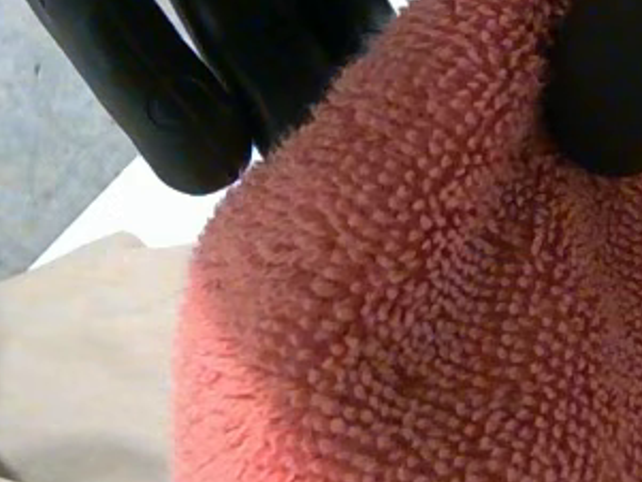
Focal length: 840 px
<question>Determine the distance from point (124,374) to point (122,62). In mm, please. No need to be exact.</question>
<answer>222 mm</answer>
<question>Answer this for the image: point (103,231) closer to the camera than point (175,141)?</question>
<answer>No</answer>
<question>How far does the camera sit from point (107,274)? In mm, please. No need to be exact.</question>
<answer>375 mm</answer>
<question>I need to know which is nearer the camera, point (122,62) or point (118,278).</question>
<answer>Point (122,62)</answer>
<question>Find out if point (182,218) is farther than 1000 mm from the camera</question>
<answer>No</answer>
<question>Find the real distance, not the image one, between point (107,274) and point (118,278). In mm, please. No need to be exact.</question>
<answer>7 mm</answer>
